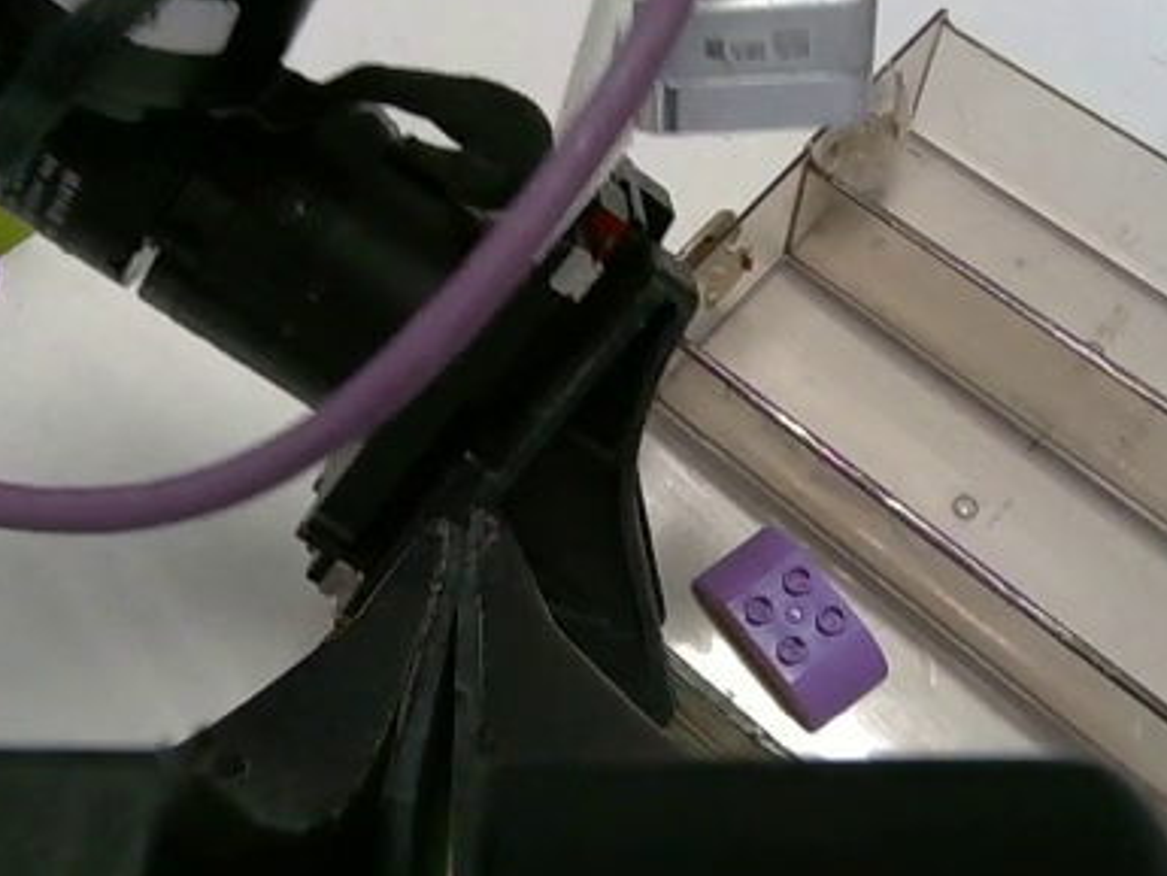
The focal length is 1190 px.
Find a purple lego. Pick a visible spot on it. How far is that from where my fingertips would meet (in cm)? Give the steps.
Where the fingertips would meet: pixel (469, 550), depth ≈ 14.9 cm
Purple lego: pixel (771, 595), depth ≈ 38.3 cm
Forward = object depth - fingertip depth = 38.3 - 14.9 = 23.4 cm
Right of the fingertips ≈ 8.8 cm
Down from the fingertips ≈ 4.1 cm
Distance = √(forward² + right² + down²) = √(23.4² + 8.8² + 4.1²) = 25.3 cm
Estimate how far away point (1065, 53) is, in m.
0.48
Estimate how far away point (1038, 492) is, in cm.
41.1
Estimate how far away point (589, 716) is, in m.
0.09
